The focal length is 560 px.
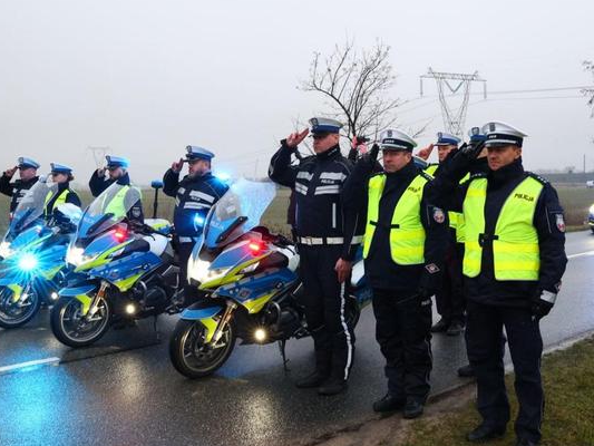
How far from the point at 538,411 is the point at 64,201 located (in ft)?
21.4

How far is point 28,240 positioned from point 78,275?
1317mm

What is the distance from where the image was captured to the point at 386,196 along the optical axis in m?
4.12

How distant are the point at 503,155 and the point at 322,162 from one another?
171cm

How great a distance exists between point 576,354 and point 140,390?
3.88m

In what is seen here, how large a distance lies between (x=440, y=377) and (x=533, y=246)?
1.99m

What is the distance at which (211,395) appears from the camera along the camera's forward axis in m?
4.60

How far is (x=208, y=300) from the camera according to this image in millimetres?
4932

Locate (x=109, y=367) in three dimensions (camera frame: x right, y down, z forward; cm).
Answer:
(-174, 135, 535)

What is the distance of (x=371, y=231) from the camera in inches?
165

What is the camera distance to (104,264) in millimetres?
5893

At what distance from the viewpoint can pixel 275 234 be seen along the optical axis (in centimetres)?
547

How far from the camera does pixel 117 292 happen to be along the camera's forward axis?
19.9ft

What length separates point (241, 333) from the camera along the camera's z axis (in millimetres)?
4980

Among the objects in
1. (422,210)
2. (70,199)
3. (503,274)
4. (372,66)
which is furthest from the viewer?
(372,66)

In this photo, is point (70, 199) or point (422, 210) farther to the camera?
point (70, 199)

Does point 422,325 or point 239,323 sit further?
point 239,323

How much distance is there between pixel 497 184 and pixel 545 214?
0.35 metres

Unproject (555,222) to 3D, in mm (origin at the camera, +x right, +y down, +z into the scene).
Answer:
(1495, -3, 3194)

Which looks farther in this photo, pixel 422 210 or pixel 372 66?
pixel 372 66

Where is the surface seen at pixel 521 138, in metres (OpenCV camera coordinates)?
(1.37, -0.52, 3.39)

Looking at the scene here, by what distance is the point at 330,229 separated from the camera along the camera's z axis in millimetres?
4602

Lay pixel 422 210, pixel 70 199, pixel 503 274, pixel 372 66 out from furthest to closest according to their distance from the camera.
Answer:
1. pixel 372 66
2. pixel 70 199
3. pixel 422 210
4. pixel 503 274
